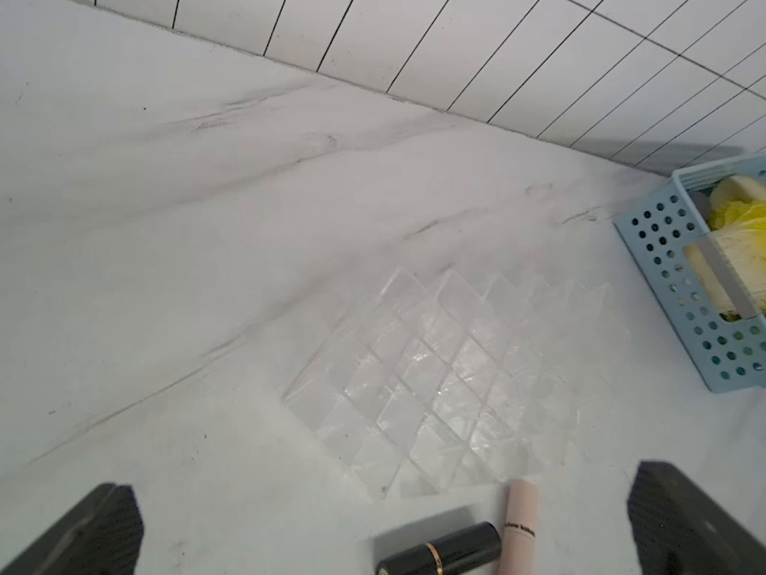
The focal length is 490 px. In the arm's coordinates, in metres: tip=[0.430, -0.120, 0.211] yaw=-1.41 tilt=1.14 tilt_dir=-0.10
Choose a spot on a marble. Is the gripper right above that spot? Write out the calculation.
Marble: at (12, 230)
Spot straight below the gripper: (163, 547)
Offset right in the picture ≈ -0.106 m
Offset up in the picture ≈ 0.132 m
Picture right, in the arm's axes = (cos(yaw), sin(yaw)) = (cos(-1.41), sin(-1.41)) = (0.160, -0.987)
Picture up, in the arm's axes = (-sin(yaw), cos(yaw)) = (0.987, 0.160)
Move = offset right × picture right + offset up × picture up = -0.106 × (0.160, -0.987) + 0.132 × (0.987, 0.160) = (0.113, 0.126) m
Goal = tip + move = (0.430, -0.120) + (0.113, 0.126) = (0.543, 0.006) m
Length of the move = √(0.113² + 0.126²) = 0.169 m
Lined up (within 0.02 m)? 0.169 ≥ 0.02, so no
